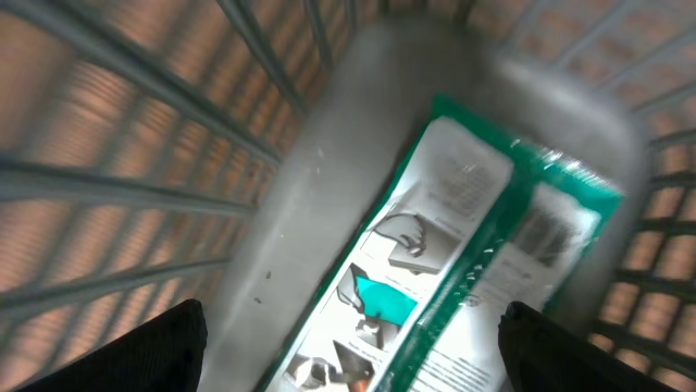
How far from the camera would you say the spot at pixel (595, 88) is in cm? No need to be exact. 23 centimeters.
Kindly provide the distance between the green-and-white packet at (436, 271) and the spot at pixel (348, 110). Give it in cm. No need to be exact. 12 centimeters.
how far away is the spot at pixel (659, 151) from the camera in this shot
Give it in cm. No need to be exact. 23 centimeters.
At what distance from the camera does the green-and-white packet at (436, 271) appear in cm? No need to be exact. 23 centimeters.
How far away does the spot at pixel (328, 282) sit from the point where this was shot in cm? No need to be exact. 23 centimeters.
